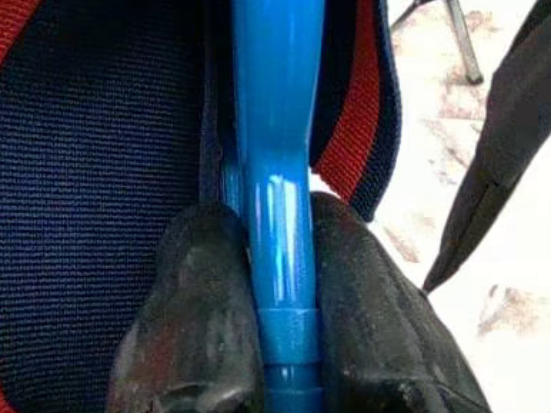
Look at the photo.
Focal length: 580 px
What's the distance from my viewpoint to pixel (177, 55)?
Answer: roughly 0.108 meters
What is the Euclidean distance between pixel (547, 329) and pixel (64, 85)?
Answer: roughly 0.947 meters
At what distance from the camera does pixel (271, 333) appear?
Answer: roughly 0.068 meters
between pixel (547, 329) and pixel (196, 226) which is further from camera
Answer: pixel (547, 329)
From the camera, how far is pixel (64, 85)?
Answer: roughly 0.097 meters
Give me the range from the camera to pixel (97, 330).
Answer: roughly 0.095 meters
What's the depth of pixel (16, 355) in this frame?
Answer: roughly 0.086 meters
